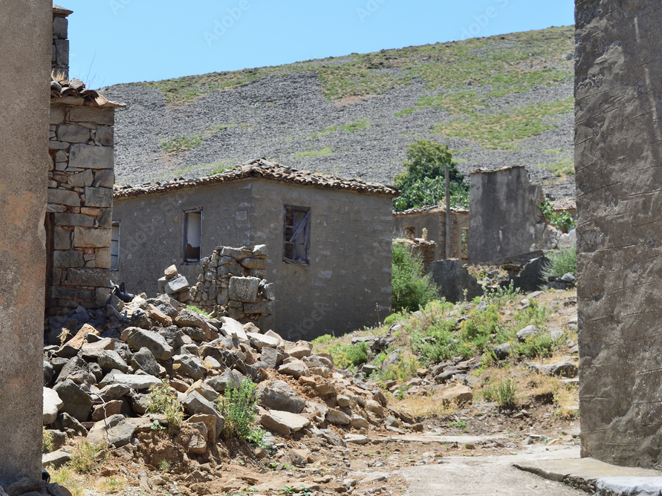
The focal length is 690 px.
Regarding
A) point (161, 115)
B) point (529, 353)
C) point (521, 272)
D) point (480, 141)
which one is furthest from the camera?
point (161, 115)

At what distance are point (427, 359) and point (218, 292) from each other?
4051mm

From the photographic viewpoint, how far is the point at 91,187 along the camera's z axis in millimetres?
8713

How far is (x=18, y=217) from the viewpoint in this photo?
3.48 meters

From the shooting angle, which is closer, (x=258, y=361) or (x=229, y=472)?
(x=229, y=472)

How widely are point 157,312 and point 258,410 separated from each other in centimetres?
185

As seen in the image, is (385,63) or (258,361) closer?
(258,361)

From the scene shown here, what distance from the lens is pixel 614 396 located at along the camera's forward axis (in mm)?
4951

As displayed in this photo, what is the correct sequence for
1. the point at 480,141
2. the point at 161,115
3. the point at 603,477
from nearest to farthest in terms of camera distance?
the point at 603,477, the point at 480,141, the point at 161,115

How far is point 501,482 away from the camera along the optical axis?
529cm

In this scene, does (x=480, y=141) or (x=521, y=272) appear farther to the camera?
(x=480, y=141)

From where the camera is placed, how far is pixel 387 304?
18192 millimetres

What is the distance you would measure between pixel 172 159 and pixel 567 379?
167 feet

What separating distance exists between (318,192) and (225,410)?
439 inches

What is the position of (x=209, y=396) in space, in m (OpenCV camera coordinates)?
(-1.16, 1.42, 6.58)

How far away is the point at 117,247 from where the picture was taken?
1854cm

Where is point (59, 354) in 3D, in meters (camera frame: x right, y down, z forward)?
(-2.60, 1.02, 6.62)

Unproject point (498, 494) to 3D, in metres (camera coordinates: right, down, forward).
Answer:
(1.19, 1.76, 4.95)

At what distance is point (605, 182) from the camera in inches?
200

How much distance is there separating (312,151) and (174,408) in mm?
49833

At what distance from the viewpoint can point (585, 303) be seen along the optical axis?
17.1ft

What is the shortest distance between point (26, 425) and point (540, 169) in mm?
45435

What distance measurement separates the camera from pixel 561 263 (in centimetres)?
1505
